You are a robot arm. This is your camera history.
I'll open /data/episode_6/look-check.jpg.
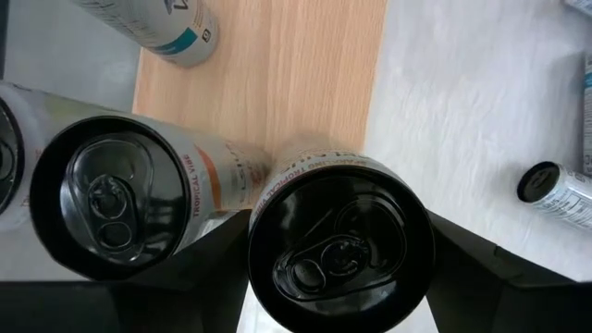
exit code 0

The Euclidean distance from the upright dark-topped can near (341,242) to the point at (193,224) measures 46mm.
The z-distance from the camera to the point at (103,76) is 409mm.
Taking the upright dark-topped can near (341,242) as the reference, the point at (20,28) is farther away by 335mm.
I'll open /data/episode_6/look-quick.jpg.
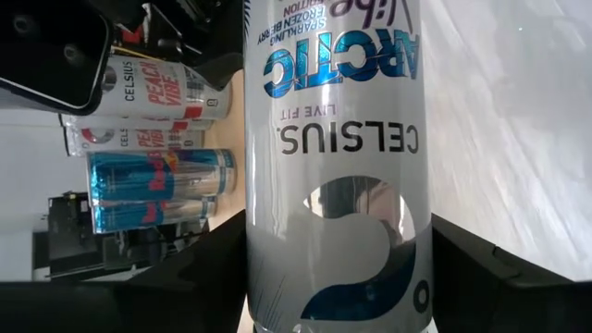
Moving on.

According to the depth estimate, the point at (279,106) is 62mm from the camera.
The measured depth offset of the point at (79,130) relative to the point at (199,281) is 265mm.
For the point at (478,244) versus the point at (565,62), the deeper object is the point at (565,62).
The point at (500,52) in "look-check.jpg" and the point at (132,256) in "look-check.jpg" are 439mm apart.
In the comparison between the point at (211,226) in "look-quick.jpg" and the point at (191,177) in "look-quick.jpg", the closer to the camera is the point at (191,177) in "look-quick.jpg".
